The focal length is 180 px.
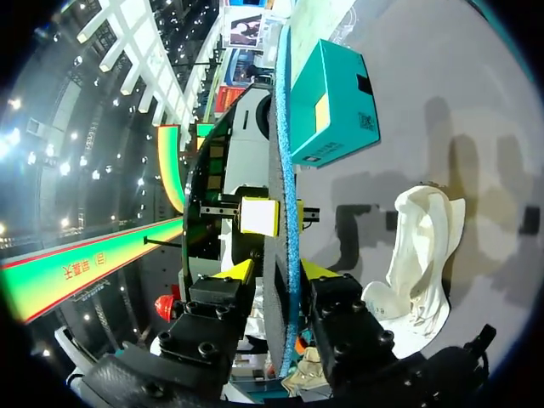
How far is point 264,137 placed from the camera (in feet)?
8.809

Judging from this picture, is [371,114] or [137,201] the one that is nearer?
[371,114]

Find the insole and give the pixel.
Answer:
(284,154)

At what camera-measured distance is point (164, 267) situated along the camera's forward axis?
563.9 centimetres

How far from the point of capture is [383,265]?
317 millimetres

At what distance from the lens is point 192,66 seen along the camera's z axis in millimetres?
6009

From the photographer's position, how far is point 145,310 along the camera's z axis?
16.132ft

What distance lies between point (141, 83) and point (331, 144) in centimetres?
767.2

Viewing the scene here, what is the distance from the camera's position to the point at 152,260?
18.092 ft

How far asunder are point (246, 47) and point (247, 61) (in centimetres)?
70.1

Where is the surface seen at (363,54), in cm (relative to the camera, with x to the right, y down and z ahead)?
(25.8, -41.7, 36.4)

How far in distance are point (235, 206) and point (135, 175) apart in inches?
286.12

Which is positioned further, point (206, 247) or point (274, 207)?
point (206, 247)

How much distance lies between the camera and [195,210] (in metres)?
2.539

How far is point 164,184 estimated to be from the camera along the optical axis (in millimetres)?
6229

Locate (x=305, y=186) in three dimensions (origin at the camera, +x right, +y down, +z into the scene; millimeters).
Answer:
(138, -43, 835)

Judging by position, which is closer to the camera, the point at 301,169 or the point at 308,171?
the point at 308,171

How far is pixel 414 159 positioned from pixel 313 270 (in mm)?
309
